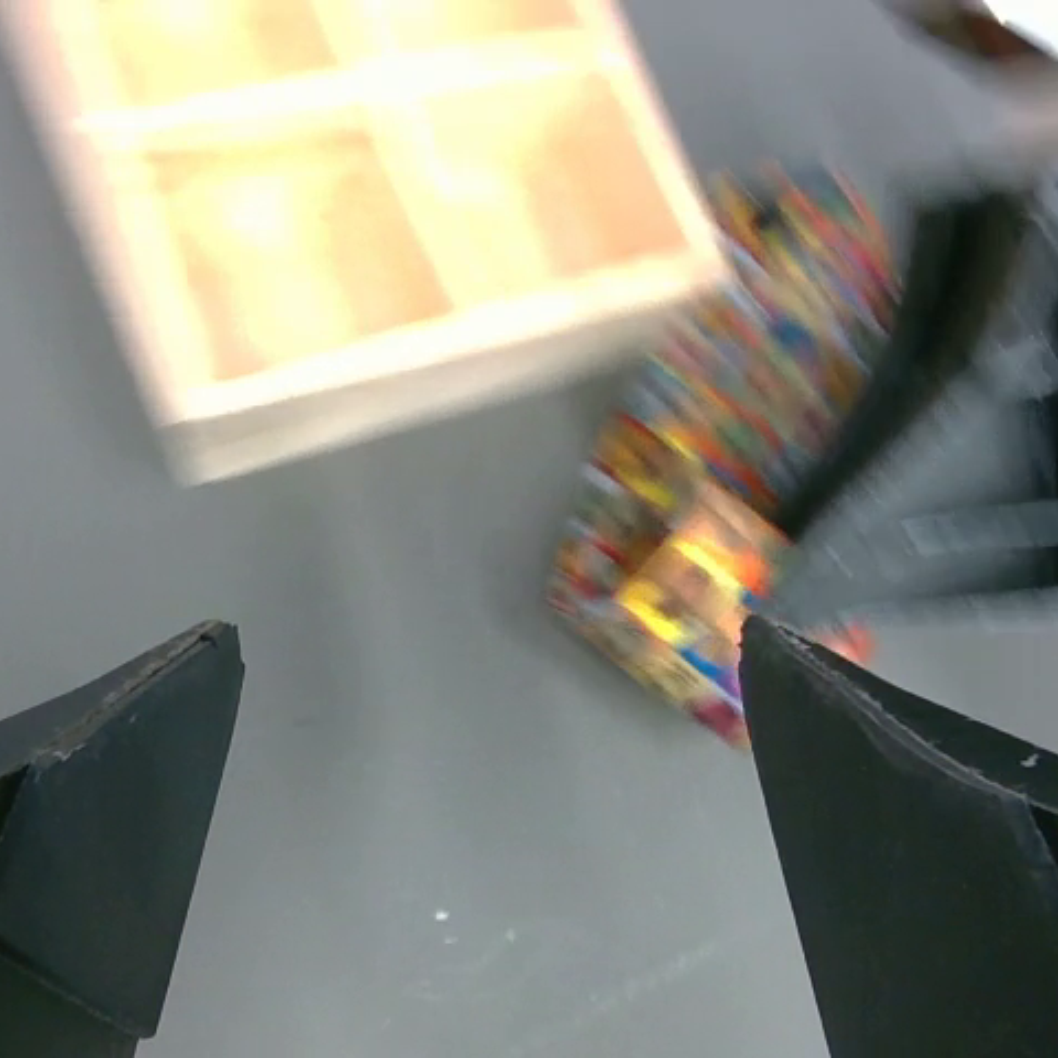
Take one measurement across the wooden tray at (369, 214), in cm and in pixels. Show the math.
Physical span ≈ 17.5 cm
Edges: (88, 245), (644, 81)
Span in the image = sqrt((644 - 88)^2 + (245 - 81)^2) = 580 px
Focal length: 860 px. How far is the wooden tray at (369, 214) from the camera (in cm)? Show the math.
Depth = focal length * physical span / span in the image = 860 * 17.5 / 580 = 25.9 cm
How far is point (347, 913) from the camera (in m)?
0.23
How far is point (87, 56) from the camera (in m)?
0.22
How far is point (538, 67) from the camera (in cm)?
25.4
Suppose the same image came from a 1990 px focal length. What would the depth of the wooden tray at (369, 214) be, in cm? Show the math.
Depth = focal length * physical span / span in the image = 1990 * 17.5 / 580 = 60.0 cm
